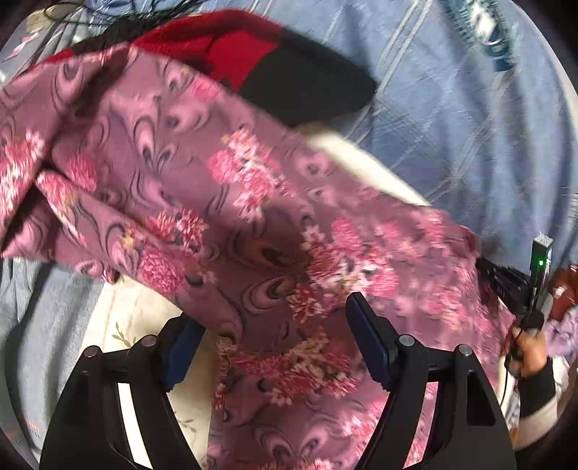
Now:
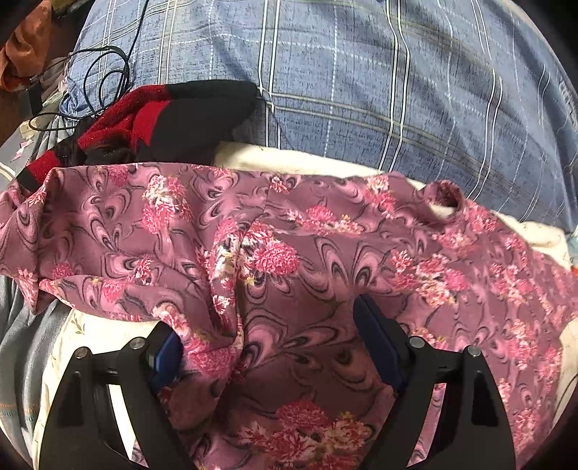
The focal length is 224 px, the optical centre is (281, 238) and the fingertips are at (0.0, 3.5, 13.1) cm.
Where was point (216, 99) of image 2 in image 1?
[329, 74]
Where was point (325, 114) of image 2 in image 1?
[411, 139]
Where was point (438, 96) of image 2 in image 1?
[494, 168]
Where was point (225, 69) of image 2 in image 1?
[345, 44]
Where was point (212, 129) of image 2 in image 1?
[316, 106]
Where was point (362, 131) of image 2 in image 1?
[431, 166]
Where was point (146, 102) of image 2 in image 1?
[238, 30]
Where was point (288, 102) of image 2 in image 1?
[388, 113]
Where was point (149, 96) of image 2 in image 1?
[248, 26]
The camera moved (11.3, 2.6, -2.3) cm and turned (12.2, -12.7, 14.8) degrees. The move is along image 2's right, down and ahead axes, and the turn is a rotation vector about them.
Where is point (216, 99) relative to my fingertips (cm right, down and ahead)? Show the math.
In image 1: (329, 74)
Lens distortion: too large to triangulate
Depth by eye ~ 18.5 cm
Right of the camera ~ -6.5 cm
Down from the camera ~ -13.8 cm
From the fingertips = (right, down, depth) - fingertips = (-6.5, -13.8, 18.5) - (0.0, 3.5, 13.1) = (-6.5, -17.3, 5.4) cm
Would closing now pinch that exact spot? no
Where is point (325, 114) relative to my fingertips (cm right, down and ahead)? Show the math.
In image 1: (411, 139)
Lens distortion: too large to triangulate
Depth by eye ~ 21.2 cm
Right of the camera ~ 4.7 cm
Down from the camera ~ -13.4 cm
From the fingertips = (right, down, depth) - fingertips = (4.7, -13.4, 21.2) - (0.0, 3.5, 13.1) = (4.7, -16.9, 8.1) cm
Would closing now pinch that exact spot? no
